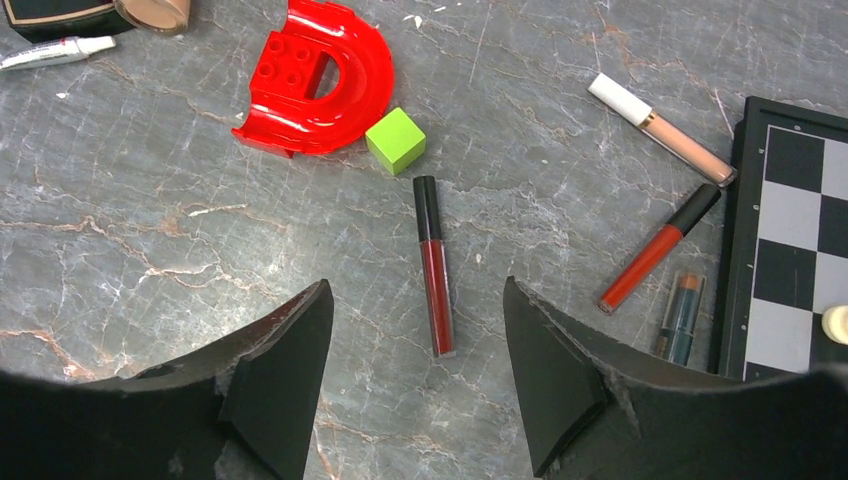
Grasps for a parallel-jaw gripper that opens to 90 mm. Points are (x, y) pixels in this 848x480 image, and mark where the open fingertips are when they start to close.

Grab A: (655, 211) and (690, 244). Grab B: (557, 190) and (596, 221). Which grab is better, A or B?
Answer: A

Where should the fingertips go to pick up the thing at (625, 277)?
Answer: [[642, 212], [688, 263]]

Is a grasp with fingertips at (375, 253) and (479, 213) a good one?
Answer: Yes

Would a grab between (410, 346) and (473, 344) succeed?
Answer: No

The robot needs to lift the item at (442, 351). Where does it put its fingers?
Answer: [[401, 269], [463, 263]]

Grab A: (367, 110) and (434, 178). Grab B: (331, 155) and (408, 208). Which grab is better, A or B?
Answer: A

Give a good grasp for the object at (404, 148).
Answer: [[356, 110], [437, 185]]

